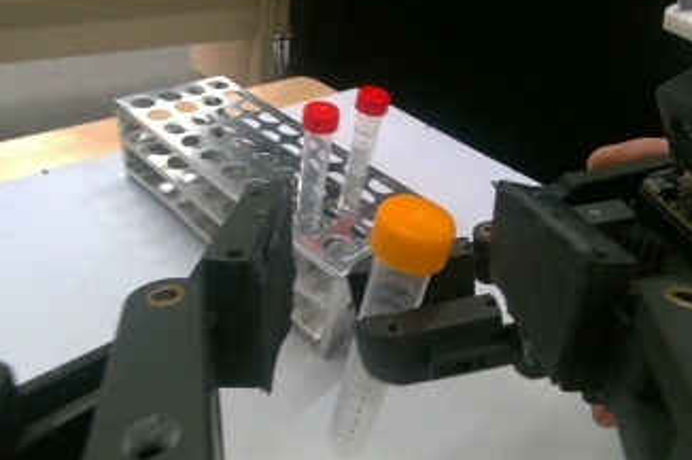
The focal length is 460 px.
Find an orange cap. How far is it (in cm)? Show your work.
Location: (412, 230)
Endpoints: (373, 221), (450, 247)
Apparent size = √((450 - 373)² + (247 - 221)²) = 81 px
Physical size ≈ 2.0 cm
Depth = focal length · physical size / apparent size = 460 · 2.0 / 81 = 11.4 cm
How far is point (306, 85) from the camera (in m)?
0.67
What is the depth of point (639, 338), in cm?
6.6
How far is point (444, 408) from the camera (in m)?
0.27
